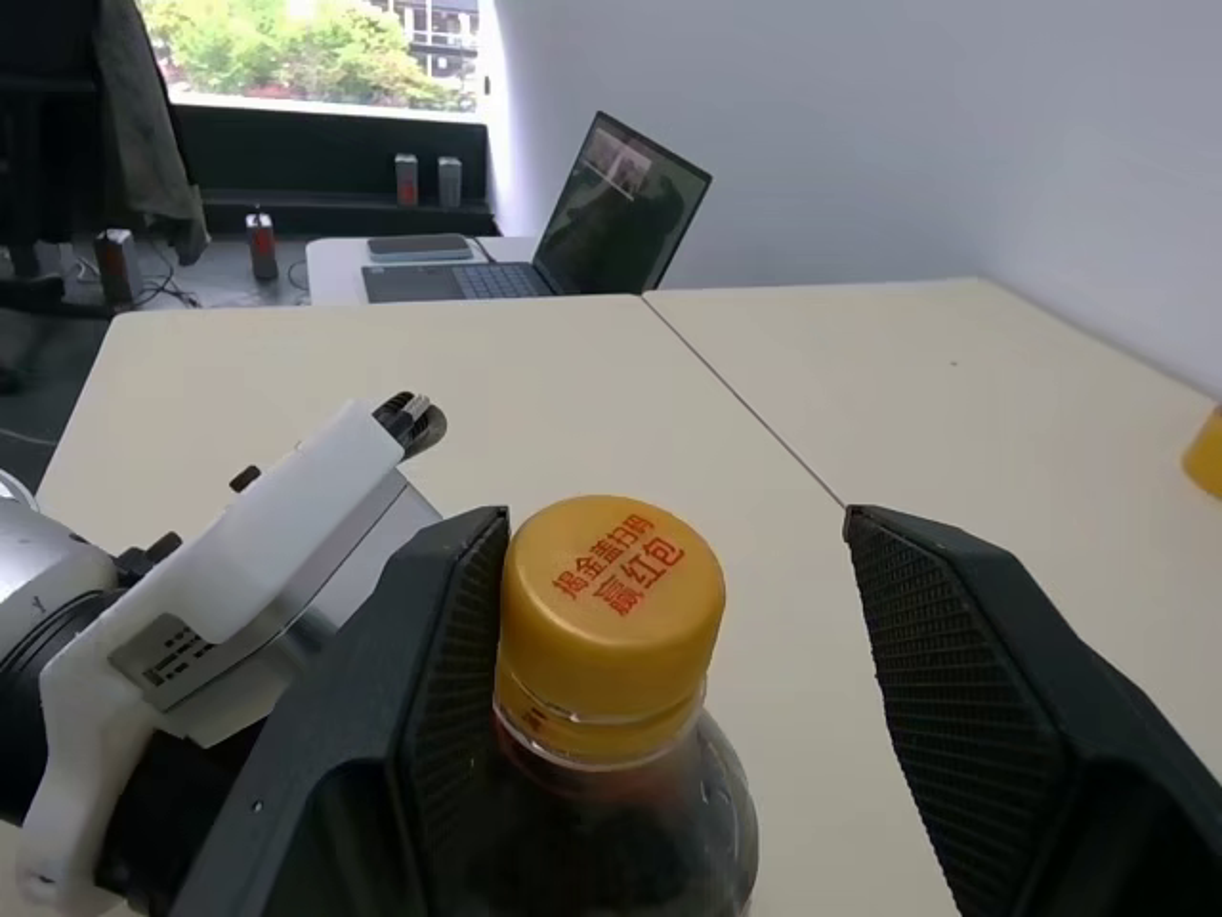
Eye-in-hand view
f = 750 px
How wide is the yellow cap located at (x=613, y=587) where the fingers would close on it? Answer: 2.5 centimetres
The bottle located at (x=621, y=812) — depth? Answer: 9.8 centimetres
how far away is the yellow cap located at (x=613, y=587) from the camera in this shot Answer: 8.7 centimetres
